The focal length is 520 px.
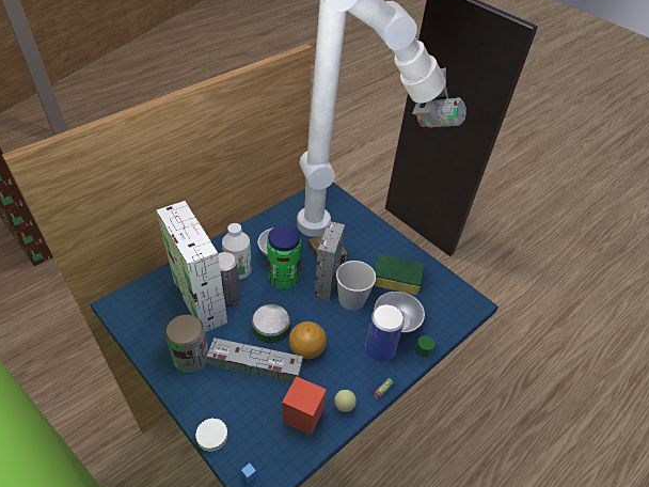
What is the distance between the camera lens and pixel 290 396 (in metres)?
0.932

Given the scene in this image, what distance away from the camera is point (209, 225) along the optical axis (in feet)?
4.687

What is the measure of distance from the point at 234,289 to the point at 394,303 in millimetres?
366

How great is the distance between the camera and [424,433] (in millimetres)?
1884

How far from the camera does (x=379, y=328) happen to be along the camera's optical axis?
3.306 feet

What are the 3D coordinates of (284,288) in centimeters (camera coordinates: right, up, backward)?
(-9.4, -10.7, -120.4)

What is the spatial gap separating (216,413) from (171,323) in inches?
7.76

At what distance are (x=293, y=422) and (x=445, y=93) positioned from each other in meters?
0.805

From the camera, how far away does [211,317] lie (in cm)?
109.3

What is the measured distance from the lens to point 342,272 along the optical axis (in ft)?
3.837

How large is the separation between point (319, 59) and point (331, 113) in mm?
121

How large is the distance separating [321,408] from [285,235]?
37.6 centimetres

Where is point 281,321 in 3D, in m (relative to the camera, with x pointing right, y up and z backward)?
(-0.093, -0.170, -1.104)

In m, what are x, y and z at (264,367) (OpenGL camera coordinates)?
(-0.121, -0.250, -1.024)

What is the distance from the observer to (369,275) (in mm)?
1165

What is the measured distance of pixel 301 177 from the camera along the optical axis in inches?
62.75

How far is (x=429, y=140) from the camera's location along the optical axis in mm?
2269

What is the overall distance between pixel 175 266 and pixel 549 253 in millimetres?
2059
